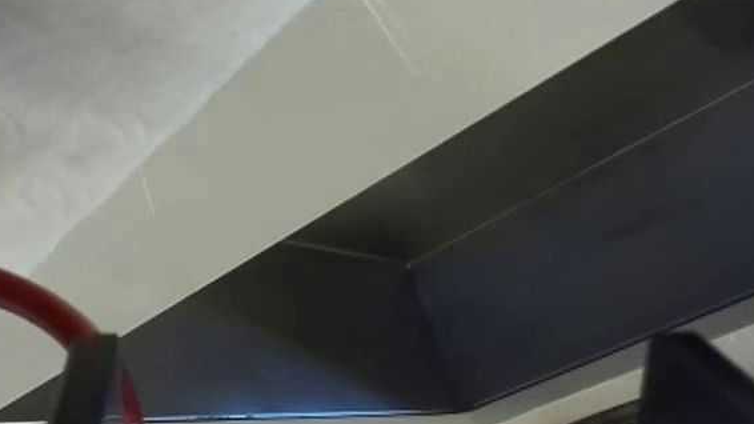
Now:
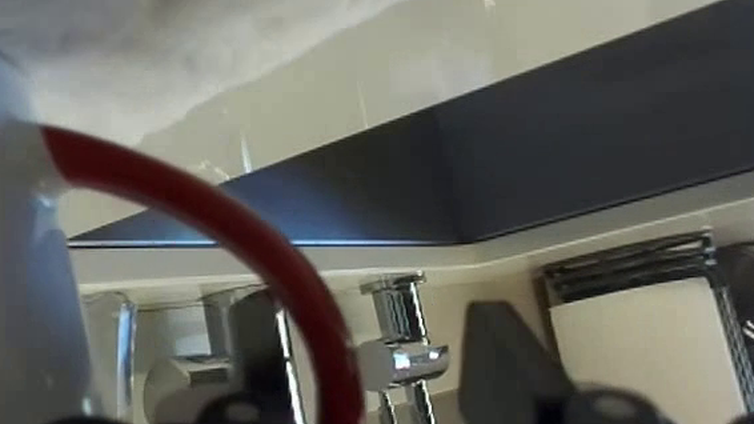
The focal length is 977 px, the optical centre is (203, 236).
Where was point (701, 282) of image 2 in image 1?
out of view
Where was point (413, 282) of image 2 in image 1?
out of view
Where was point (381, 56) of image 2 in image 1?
[192, 188]
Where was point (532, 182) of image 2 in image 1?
[517, 344]
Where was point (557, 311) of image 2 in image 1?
out of view
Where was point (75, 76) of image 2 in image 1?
out of view
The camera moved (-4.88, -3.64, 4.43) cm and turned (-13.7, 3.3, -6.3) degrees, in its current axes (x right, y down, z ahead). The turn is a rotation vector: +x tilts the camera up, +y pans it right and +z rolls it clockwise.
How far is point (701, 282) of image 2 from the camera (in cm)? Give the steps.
In image 1: out of view, so can't triangulate
Estimated depth ≈ 87.9 cm
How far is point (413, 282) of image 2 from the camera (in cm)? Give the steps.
In image 1: out of view, so can't triangulate
Estimated depth ≈ 76.1 cm
